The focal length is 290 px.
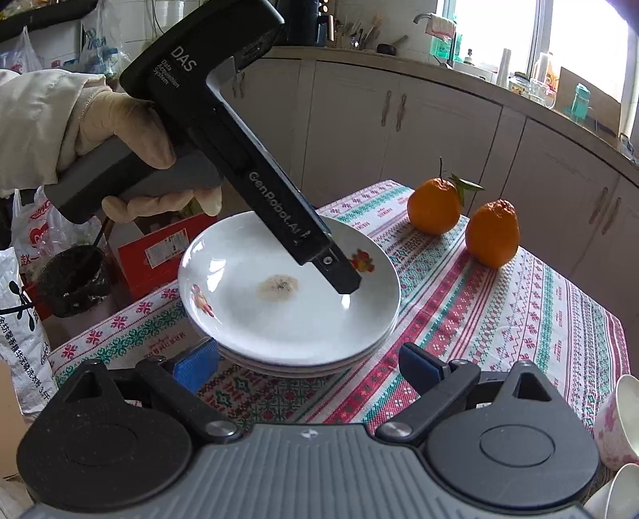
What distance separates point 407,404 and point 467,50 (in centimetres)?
160.3

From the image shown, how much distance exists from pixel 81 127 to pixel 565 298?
1.969 ft

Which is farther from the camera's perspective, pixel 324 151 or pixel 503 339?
pixel 324 151

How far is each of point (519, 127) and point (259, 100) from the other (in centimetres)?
115.1

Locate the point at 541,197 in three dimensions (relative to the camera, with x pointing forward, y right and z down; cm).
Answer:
(73.9, 76.9, -25.4)

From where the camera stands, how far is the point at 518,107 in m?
0.636

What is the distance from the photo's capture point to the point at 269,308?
0.247 metres

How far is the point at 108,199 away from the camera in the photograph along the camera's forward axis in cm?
15.6

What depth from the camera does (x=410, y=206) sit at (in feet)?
1.325

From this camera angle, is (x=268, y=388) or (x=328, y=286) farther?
(x=328, y=286)

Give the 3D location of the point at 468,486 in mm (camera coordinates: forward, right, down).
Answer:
(37, 28, 37)

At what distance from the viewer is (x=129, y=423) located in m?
0.051

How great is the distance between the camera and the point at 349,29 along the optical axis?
1185 millimetres

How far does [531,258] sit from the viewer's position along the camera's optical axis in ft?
1.345

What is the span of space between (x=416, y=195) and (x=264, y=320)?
284 mm

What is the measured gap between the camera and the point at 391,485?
0.131ft

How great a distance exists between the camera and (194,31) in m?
0.096

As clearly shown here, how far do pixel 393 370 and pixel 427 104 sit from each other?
967 mm

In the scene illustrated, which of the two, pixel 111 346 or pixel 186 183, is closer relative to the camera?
pixel 186 183

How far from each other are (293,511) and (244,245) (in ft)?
0.877

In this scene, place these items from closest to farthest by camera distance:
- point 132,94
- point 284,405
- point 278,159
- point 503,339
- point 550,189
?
point 132,94, point 284,405, point 503,339, point 550,189, point 278,159

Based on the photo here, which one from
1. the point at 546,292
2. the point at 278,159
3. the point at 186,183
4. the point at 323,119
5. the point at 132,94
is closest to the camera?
the point at 132,94

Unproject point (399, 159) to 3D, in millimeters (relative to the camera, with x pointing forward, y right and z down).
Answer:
(1021, 335, -431)
